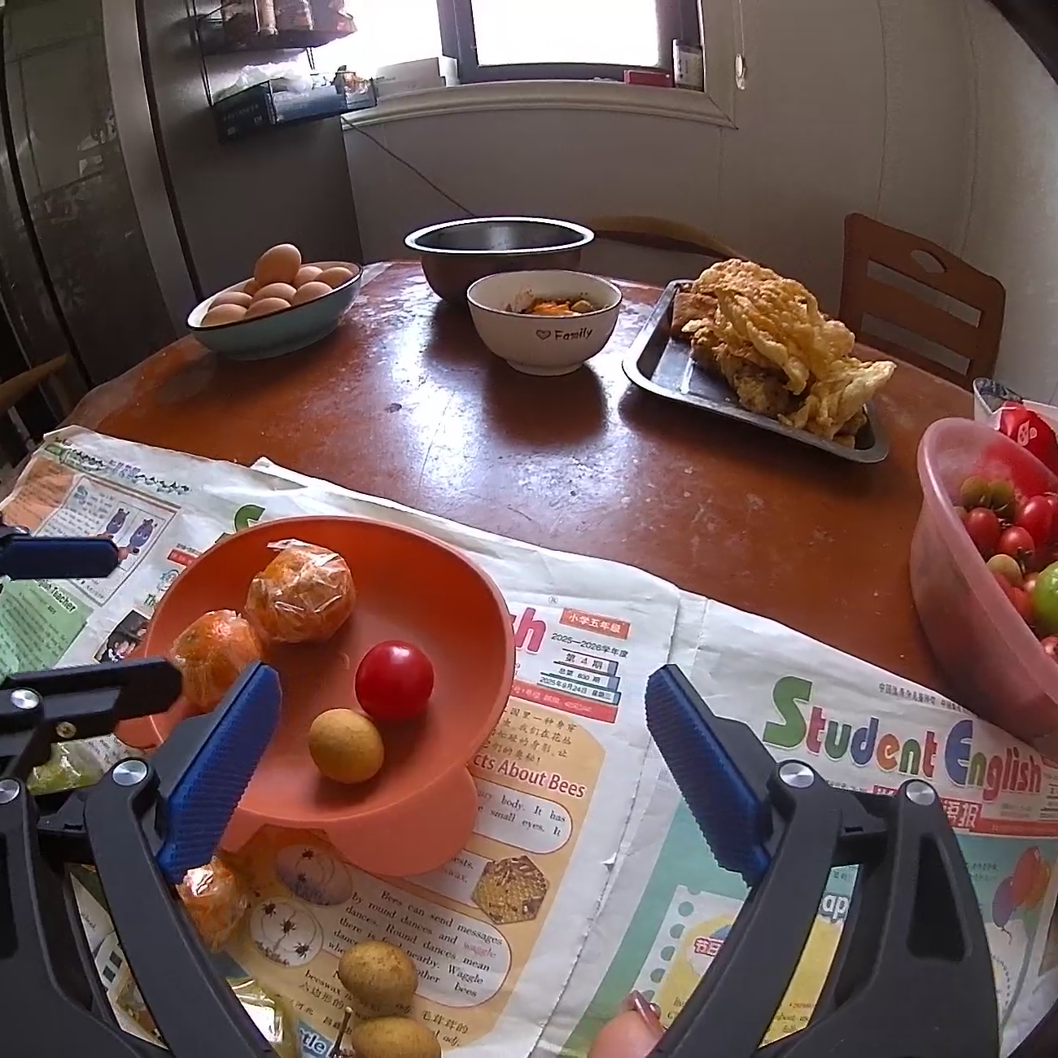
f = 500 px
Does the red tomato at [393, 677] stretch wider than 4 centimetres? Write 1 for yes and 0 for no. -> 0
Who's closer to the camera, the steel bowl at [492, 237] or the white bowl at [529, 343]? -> white bowl
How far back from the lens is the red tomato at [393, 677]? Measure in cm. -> 17
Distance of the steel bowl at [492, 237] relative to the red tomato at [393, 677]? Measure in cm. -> 50
